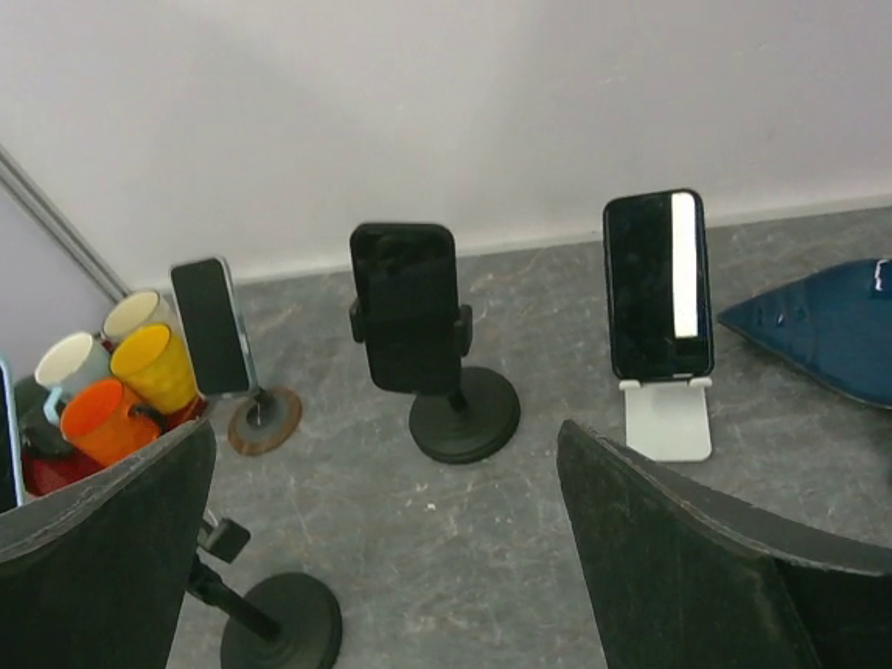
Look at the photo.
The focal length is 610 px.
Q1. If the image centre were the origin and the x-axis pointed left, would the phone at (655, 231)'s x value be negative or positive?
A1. Negative

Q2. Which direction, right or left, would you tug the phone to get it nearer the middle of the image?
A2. Left

